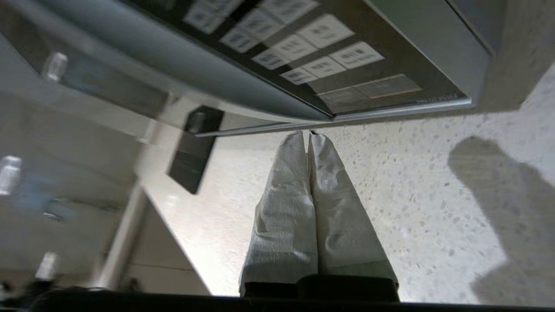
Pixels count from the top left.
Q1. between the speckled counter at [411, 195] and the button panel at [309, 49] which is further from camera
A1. The speckled counter.

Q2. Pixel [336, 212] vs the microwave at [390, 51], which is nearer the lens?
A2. Pixel [336, 212].

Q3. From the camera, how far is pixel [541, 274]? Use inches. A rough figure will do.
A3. 5 inches.

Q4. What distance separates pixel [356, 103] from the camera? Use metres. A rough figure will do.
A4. 0.18 metres.

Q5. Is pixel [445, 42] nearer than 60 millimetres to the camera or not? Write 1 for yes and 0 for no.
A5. 0

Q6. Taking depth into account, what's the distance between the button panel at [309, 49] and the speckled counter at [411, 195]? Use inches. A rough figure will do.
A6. 4 inches.

